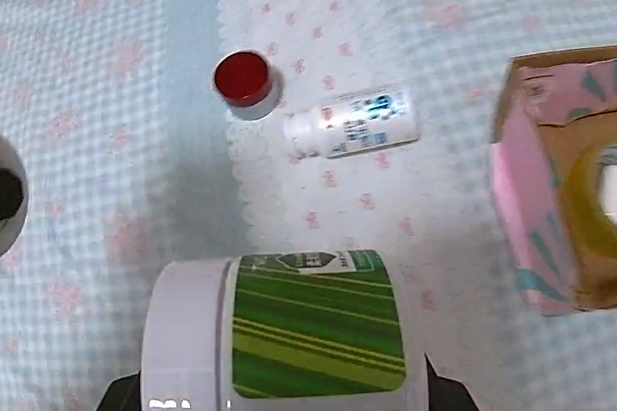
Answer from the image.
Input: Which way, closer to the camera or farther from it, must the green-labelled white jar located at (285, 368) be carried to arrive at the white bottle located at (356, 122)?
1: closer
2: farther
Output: 2
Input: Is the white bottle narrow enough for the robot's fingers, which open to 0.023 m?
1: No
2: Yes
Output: 1
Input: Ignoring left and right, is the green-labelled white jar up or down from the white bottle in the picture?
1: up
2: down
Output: 2
